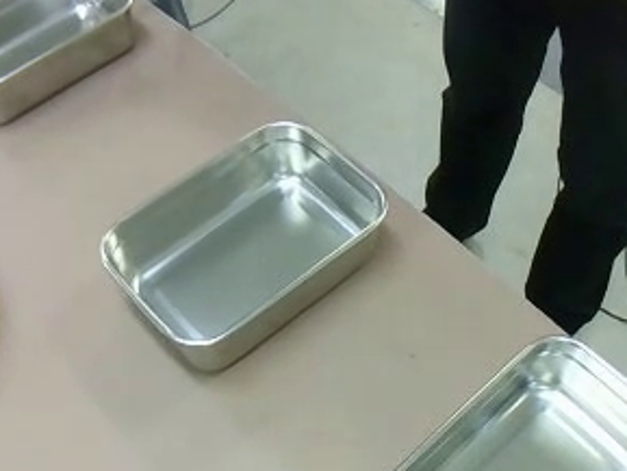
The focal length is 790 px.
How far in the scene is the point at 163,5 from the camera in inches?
62.53

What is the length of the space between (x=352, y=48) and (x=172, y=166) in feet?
5.250

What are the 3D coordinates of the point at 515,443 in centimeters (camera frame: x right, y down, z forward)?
(13.6, 13.8, 49.8)

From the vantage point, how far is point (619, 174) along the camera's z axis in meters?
1.123

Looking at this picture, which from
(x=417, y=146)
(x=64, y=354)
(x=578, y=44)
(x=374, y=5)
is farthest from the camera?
(x=374, y=5)

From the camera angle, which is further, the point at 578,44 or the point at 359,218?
the point at 578,44

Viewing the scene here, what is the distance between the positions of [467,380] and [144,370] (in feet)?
0.747

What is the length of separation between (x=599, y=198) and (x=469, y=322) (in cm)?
71.5

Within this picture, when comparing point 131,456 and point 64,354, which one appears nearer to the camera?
point 131,456

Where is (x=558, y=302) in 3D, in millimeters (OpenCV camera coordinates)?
(463, 120, 1427)

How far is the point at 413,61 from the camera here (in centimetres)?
212.4

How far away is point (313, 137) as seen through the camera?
59.3 centimetres

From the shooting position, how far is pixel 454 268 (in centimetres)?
58.4

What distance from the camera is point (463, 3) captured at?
1.108m

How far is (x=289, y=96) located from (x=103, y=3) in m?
1.306

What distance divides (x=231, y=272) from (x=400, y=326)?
13.4 cm

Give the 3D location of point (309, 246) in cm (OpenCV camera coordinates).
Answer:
(-0.3, 0.8, 59.6)

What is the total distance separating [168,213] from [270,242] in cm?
8.2

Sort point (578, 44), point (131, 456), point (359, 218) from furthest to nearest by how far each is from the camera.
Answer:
1. point (578, 44)
2. point (359, 218)
3. point (131, 456)

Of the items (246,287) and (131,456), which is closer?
(131,456)

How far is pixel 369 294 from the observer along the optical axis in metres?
0.572

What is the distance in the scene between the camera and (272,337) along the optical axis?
21.71 inches

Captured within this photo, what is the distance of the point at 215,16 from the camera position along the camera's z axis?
7.504 ft
